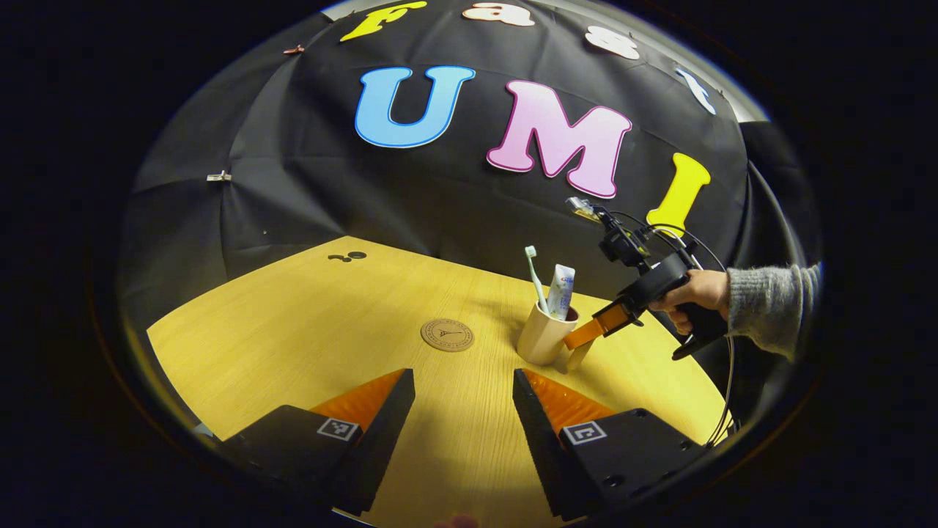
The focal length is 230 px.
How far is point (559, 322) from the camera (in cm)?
31.1
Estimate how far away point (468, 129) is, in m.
0.497
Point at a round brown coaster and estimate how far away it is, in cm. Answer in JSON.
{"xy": [447, 334], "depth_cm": 38.3}
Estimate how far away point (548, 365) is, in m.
0.347
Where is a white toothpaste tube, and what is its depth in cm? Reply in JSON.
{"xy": [563, 292], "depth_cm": 34.0}
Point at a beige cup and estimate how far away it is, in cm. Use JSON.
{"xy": [543, 339], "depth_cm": 32.9}
